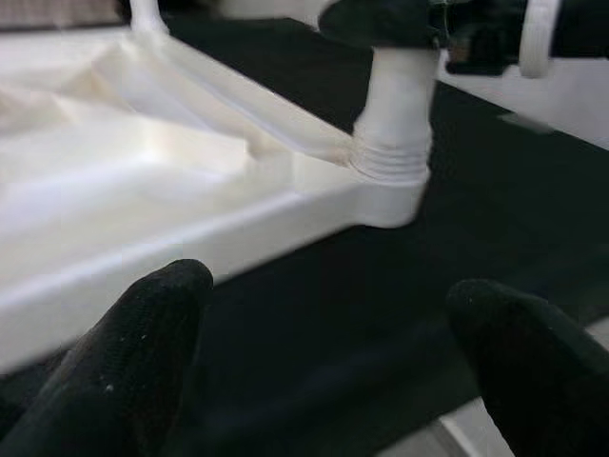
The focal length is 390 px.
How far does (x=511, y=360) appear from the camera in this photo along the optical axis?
0.076 meters

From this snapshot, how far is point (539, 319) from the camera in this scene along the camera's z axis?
74 mm

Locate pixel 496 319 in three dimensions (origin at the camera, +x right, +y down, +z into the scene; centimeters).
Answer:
(4.0, 1.9, 8.2)

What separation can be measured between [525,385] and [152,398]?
6.7 cm

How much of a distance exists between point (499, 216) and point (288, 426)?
22.4 cm

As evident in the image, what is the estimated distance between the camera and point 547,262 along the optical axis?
26.4 cm

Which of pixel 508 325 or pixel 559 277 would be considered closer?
pixel 508 325

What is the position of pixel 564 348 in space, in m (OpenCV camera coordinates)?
(0.045, 0.021, 0.067)

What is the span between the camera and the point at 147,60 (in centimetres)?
43.2

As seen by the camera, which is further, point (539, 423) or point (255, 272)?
point (255, 272)

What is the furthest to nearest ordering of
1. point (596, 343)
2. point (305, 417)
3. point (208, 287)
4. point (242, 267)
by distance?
point (242, 267), point (305, 417), point (208, 287), point (596, 343)

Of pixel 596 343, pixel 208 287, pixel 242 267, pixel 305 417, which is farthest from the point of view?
pixel 242 267

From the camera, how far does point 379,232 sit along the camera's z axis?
0.265 metres

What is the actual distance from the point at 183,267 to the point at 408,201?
0.662 feet

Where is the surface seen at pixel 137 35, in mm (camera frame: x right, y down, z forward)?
(-209, -239, 480)

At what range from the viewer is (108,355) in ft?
0.200

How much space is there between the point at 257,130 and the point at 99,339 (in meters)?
0.254

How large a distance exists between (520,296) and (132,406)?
0.253 ft

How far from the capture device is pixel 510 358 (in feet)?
0.251

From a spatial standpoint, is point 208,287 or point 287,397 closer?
point 208,287

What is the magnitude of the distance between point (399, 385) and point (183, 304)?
14.4cm

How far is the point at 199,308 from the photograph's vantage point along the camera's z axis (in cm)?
8.7

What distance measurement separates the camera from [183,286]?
0.081 meters
